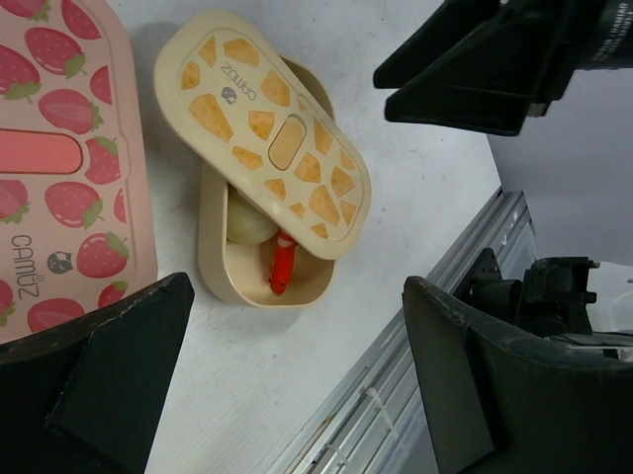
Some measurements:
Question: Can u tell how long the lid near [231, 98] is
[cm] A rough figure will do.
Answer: Probably 19 cm.

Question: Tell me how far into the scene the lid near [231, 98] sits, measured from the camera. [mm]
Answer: Its depth is about 243 mm.

